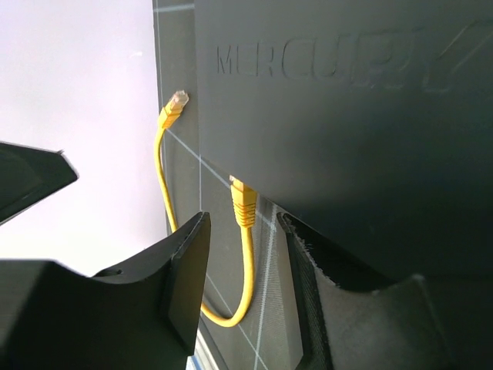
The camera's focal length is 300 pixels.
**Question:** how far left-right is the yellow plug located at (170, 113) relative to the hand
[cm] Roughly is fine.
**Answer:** left 6

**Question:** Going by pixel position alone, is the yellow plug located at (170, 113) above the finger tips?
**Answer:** yes

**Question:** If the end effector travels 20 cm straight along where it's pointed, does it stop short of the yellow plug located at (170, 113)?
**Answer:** no

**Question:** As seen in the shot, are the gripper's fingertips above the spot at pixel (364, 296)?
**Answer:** yes

